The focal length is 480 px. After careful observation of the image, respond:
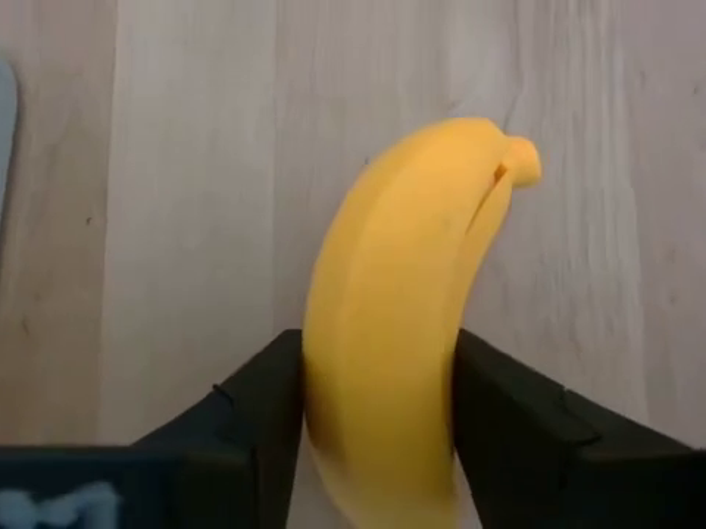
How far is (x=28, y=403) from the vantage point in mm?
114

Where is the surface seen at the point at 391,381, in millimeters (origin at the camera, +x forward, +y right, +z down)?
(85, 7, 21)

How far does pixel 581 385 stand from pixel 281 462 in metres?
0.077

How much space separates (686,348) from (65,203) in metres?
0.160

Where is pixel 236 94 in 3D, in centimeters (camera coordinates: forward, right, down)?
(12.6, -3.2, -4.6)

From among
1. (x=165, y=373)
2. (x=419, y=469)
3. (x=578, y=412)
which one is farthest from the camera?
(x=165, y=373)

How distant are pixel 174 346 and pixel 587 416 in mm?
92

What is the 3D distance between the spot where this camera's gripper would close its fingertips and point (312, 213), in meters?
0.037

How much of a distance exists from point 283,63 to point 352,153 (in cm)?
3.2

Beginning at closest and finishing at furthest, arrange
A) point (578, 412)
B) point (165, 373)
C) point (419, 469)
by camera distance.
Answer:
point (578, 412) → point (419, 469) → point (165, 373)

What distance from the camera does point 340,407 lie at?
0.085m

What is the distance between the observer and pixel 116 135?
0.408 ft

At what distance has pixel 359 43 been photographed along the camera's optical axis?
0.129 metres

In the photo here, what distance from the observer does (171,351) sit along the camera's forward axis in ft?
0.383

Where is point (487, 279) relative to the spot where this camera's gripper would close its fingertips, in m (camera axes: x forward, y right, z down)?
(0.010, 0.029, -0.015)

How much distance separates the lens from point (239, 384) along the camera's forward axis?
2.91 inches

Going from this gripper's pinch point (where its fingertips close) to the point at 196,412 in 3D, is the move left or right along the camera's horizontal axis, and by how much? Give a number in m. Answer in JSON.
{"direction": "left", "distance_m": 0.026}

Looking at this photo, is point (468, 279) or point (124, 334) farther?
point (124, 334)

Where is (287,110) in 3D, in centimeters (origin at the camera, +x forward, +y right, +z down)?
(12.6, -1.8, -4.1)

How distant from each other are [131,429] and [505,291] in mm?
99

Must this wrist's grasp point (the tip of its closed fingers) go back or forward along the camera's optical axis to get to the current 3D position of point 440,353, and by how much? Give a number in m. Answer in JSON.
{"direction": "back", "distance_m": 0.021}

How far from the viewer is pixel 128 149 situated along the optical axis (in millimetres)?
124

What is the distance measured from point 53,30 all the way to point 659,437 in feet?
0.545

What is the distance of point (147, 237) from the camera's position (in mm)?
121

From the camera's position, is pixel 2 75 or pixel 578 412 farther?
pixel 2 75

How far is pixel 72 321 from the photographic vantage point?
11.7 cm

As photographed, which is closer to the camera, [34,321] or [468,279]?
[468,279]
